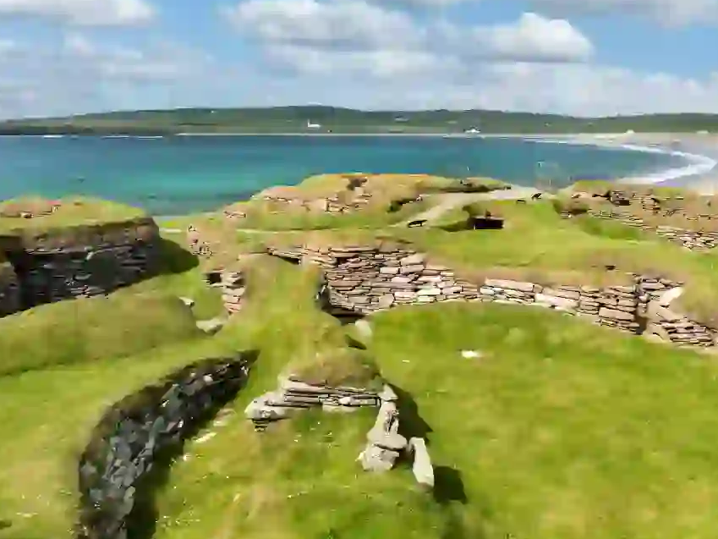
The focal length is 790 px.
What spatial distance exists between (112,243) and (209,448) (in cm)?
1514

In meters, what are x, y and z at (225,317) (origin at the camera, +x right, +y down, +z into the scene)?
(-4.18, 1.51, 24.76)

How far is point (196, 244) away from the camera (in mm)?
34258

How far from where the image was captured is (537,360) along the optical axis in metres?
20.7

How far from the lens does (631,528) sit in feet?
43.9

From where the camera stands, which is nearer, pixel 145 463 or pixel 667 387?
pixel 145 463

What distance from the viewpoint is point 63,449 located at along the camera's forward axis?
522 inches

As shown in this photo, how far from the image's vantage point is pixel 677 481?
14.6 metres

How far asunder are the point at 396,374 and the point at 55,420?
852 cm

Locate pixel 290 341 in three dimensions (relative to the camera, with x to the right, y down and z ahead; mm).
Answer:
(-1720, 1802, 19891)

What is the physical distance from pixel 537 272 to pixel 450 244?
3900 millimetres

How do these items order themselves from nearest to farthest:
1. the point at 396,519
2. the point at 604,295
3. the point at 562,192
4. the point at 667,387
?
the point at 396,519 < the point at 667,387 < the point at 604,295 < the point at 562,192

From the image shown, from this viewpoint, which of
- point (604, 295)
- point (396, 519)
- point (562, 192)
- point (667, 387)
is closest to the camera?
point (396, 519)

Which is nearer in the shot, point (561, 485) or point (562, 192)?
point (561, 485)

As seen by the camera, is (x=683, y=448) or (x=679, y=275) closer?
(x=683, y=448)

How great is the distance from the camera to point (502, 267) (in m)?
24.1

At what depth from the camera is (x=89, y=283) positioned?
1125 inches

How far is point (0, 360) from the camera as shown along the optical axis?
17848 millimetres

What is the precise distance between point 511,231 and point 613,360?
9.69 m

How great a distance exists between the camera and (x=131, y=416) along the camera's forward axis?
1540 cm

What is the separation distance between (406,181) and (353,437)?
31.7 metres

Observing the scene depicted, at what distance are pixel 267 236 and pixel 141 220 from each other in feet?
17.1

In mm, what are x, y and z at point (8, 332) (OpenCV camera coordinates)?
(-8309, 1484, 18765)
